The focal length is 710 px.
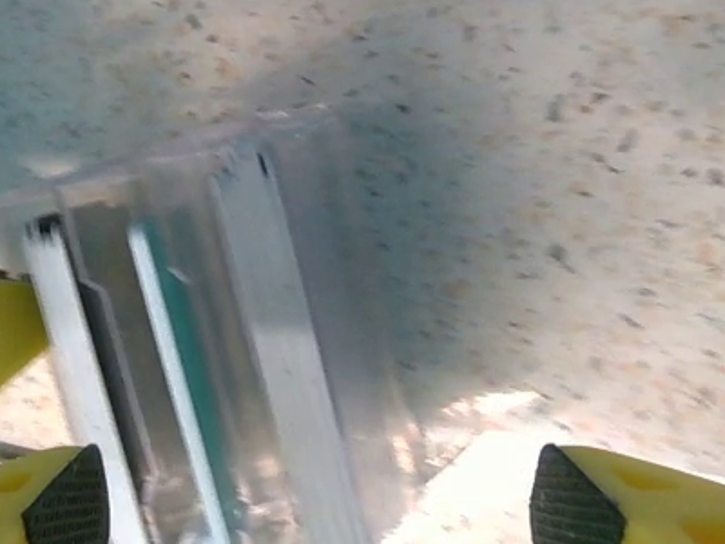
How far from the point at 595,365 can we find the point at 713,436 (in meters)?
0.027

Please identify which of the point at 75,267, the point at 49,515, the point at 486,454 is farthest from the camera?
the point at 486,454

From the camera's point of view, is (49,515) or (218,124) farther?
(218,124)

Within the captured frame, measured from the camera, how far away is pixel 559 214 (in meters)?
0.160

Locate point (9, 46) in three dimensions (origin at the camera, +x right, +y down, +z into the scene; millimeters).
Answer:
(-114, -73, 217)

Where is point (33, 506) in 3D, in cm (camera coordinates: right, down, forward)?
(-3.4, 2.4, 7.2)

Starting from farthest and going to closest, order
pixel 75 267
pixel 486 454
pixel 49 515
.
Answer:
pixel 486 454, pixel 75 267, pixel 49 515

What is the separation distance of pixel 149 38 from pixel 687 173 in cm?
14.2

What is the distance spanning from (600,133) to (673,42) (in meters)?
0.022

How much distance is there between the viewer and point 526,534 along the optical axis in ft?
0.607

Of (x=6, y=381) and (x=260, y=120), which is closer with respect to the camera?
(x=6, y=381)

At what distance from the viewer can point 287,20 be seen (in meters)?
0.174

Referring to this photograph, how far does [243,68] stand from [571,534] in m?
0.140

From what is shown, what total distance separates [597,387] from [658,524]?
0.323ft

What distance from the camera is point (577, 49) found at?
5.85 inches

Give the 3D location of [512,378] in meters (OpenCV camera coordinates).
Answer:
(0.035, 0.025, 0.175)

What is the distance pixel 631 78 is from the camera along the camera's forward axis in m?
0.146

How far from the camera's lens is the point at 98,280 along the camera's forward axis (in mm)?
150

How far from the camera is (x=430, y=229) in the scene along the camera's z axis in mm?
174

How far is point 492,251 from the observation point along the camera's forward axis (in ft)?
0.553

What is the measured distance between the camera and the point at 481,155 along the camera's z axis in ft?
0.536

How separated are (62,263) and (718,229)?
0.137m
